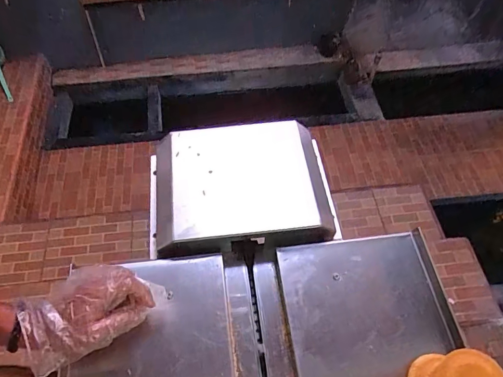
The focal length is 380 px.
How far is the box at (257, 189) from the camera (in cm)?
61.9
